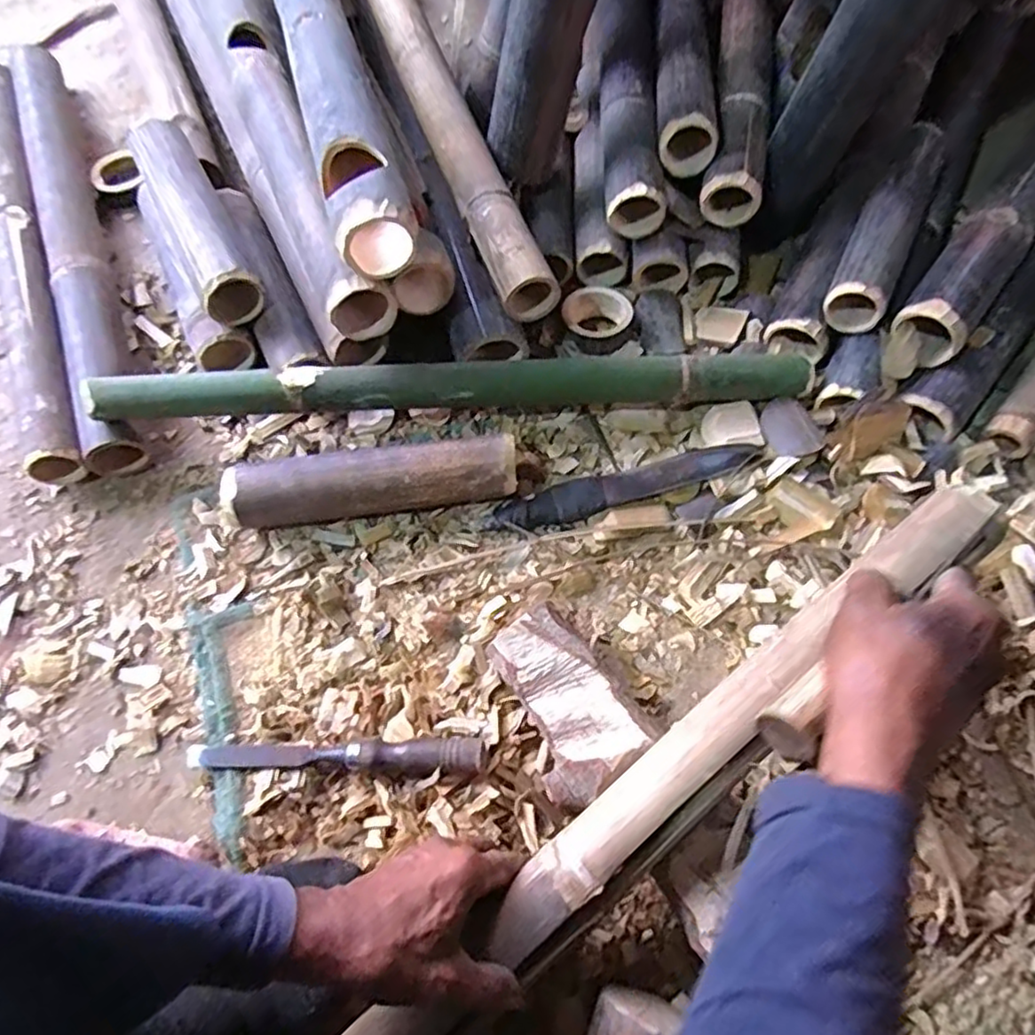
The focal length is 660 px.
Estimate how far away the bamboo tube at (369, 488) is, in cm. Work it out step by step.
Endpoints: (219, 501), (517, 463)
Actual size ~ 28.1 cm
Size in pixels = sqrt((517 - 219)**2 + (501 - 463)**2) = 300 px
Distance from the camera = focal length * actual size / size in pixels = 660 * 28.1 / 300 = 61.8 cm
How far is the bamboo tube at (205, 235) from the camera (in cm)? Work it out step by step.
Endpoints: (145, 122), (247, 324)
Actual size ~ 23.2 cm
Size in pixels = sqrt((247 - 145)**2 + (324 - 122)**2) = 226 px
Distance from the camera = focal length * actual size / size in pixels = 660 * 23.2 / 226 = 67.8 cm
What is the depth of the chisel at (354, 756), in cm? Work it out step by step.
Endpoints: (189, 764), (487, 755)
Actual size ~ 24.0 cm
Size in pixels = sqrt((487 - 189)**2 + (764 - 755)**2) = 298 px
Distance from the camera = focal length * actual size / size in pixels = 660 * 24.0 / 298 = 53.2 cm
